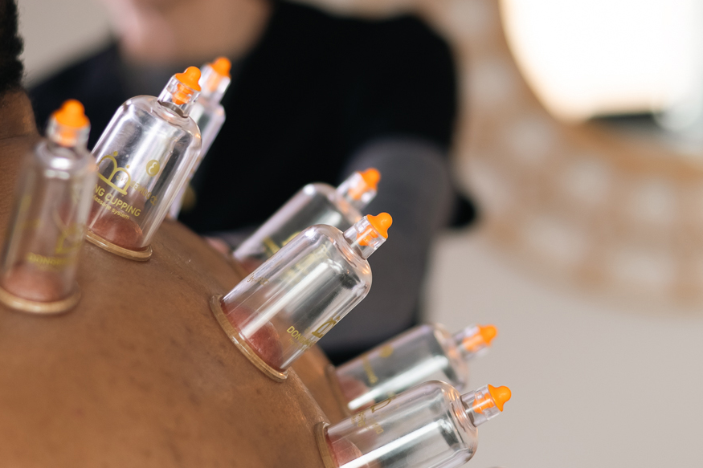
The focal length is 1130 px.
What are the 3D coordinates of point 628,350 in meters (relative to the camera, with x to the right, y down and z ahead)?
(0.67, 0.28, 2.72)

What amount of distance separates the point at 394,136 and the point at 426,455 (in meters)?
0.82

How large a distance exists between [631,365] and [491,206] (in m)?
0.51

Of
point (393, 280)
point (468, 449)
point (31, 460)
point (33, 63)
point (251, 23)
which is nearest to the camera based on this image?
point (31, 460)

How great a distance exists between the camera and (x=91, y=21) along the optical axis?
2697 mm

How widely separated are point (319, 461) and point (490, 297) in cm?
209

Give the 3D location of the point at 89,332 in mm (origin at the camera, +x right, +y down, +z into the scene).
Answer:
(-130, 49, 567)

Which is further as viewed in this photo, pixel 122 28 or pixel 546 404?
pixel 546 404

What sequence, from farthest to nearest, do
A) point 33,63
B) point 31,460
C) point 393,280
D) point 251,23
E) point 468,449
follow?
point 33,63, point 251,23, point 393,280, point 468,449, point 31,460

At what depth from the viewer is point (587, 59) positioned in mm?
2666

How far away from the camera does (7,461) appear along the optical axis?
0.50 m

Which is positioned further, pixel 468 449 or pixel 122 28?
pixel 122 28

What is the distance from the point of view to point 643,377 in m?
2.72

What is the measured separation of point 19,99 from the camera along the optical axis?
77cm

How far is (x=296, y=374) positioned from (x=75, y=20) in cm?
213

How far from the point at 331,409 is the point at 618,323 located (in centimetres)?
204

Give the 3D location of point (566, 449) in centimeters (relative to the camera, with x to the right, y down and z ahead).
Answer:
(52, 52, 274)

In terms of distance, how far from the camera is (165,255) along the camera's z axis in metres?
0.71

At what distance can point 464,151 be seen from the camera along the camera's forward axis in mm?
2641

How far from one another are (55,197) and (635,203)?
2.29m

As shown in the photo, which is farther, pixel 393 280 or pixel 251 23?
pixel 251 23

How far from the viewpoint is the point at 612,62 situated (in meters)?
2.67

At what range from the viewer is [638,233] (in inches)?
105
